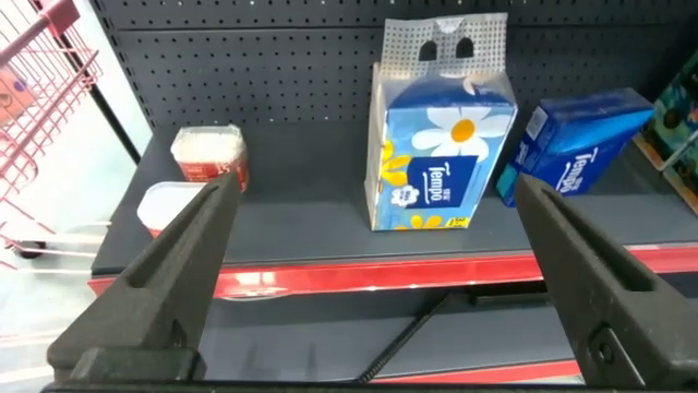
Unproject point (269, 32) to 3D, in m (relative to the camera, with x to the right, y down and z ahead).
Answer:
(-0.117, -0.247, 0.535)

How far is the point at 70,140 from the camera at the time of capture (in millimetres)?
1303

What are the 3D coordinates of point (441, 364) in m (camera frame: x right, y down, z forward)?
(0.206, 0.371, 0.784)

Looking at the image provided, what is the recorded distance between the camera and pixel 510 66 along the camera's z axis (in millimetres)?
602

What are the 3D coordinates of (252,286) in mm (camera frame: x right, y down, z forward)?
(-126, 119, 471)

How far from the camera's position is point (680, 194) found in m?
0.567

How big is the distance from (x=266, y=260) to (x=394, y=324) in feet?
1.551

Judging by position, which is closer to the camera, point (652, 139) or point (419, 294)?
point (652, 139)

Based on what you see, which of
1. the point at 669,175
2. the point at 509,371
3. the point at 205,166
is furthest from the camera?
the point at 509,371

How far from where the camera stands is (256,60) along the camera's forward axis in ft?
1.858

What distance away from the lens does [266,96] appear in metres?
0.616

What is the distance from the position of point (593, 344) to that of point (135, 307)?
101mm

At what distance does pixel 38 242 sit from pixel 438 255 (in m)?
1.120

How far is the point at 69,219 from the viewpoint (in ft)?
3.550

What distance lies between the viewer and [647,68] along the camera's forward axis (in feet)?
2.028

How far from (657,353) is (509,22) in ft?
1.958

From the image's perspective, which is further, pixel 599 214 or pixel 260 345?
pixel 260 345

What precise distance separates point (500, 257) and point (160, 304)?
19.03 inches

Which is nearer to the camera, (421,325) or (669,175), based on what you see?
(669,175)

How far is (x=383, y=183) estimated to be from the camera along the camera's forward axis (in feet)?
1.390

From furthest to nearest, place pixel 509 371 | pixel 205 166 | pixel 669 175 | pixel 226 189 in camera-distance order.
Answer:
pixel 509 371 → pixel 669 175 → pixel 205 166 → pixel 226 189

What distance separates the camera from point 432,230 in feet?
1.645

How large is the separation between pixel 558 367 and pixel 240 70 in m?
0.906
